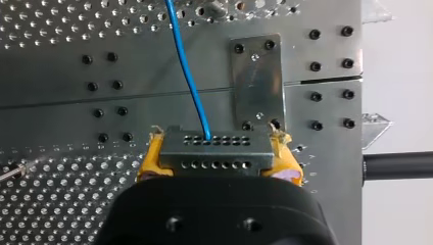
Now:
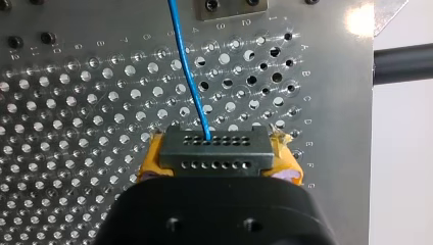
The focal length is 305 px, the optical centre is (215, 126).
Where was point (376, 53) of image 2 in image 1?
[366, 157]
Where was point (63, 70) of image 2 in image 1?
[135, 158]
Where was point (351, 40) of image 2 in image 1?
[346, 154]
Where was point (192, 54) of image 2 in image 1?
hidden
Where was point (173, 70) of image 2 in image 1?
hidden
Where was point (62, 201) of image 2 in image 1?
out of view
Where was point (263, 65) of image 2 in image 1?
hidden
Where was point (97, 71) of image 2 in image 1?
hidden
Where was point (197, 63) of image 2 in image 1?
hidden
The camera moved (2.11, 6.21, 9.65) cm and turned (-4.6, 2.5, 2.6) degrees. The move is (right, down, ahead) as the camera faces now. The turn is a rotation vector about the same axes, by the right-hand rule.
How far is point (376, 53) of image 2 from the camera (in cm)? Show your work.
In image 1: (366, 157)
Lens distortion: small
With the camera's turn undone = (366, 157) rotated by (4.6, -2.5, -2.6) degrees = (350, 126)
Disparity in y = 126 - 53 = 73 px
Pixels from centre = 126 - 126 = 0 px
Depth = (focal length * move down - pixels from centre * move ahead) / disparity = (305 * 6.21 - 0 * 9.65) / 73 = (1894.05 - 0) / 73 = 1894.05 / 73 = 25.9 cm
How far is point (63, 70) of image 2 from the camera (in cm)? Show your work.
In image 1: (135, 158)
Lens distortion: small
With the camera's turn undone = (135, 158) rotated by (4.6, -2.5, -2.6) degrees = (122, 138)
Disparity in y = 138 - 70 = 68 px
Pixels from centre = 138 - 126 = 12 px
Depth = (focal length * move down - pixels from centre * move ahead) / disparity = (305 * 6.21 - 12 * 9.65) / 68 = (1894.05 - 115.8) / 68 = 1778.25 / 68 = 26.2 cm
